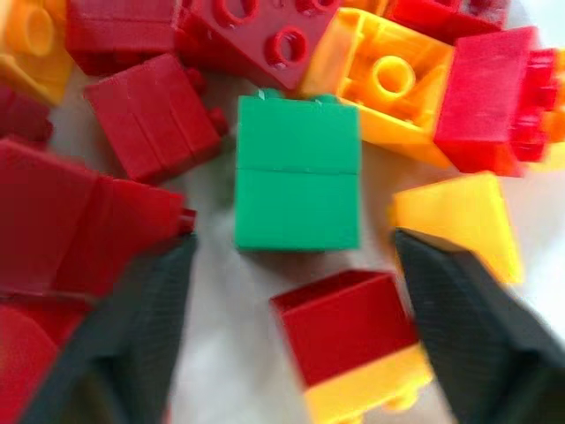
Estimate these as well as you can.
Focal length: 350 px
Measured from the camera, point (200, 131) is 10.2 centimetres away.
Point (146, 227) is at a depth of 9.0 centimetres.
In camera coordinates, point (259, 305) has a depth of 11.1 centimetres.
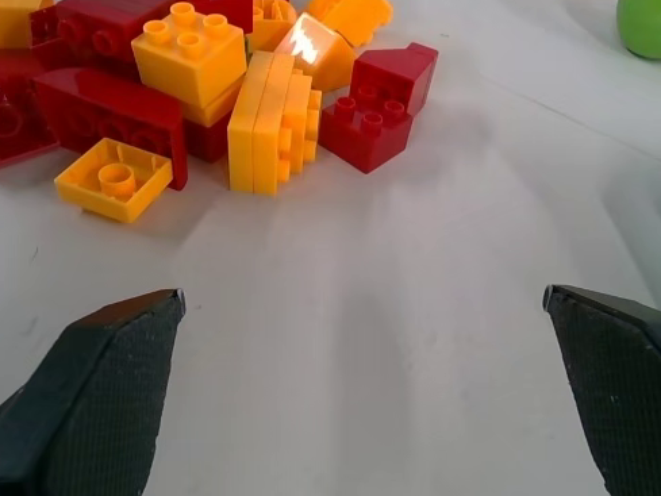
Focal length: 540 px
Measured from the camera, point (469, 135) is 25.5 centimetres away.
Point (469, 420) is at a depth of 15.9 centimetres.
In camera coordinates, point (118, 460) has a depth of 7.2 centimetres.
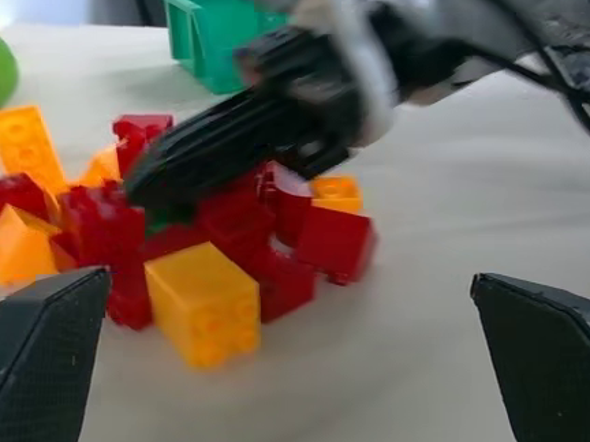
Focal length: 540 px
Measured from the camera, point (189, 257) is 22.9 centimetres away.
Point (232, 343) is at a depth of 21.9 centimetres.
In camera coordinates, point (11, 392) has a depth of 5.9 centimetres.
